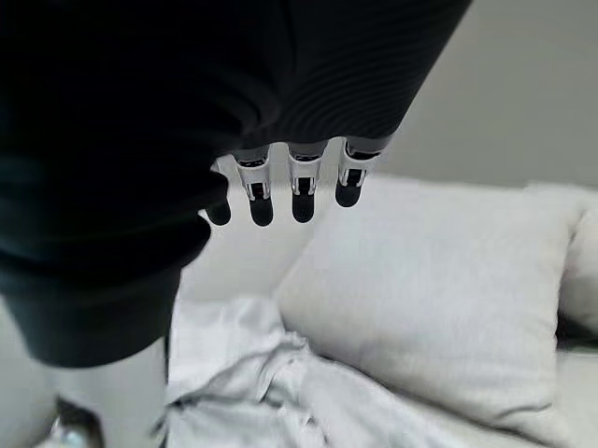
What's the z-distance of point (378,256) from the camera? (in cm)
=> 46 cm
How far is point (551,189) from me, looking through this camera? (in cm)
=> 48 cm
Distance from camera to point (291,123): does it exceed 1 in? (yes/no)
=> yes
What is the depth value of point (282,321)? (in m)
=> 0.42 m
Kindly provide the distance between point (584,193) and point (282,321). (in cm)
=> 53 cm
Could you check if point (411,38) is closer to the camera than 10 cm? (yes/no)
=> yes
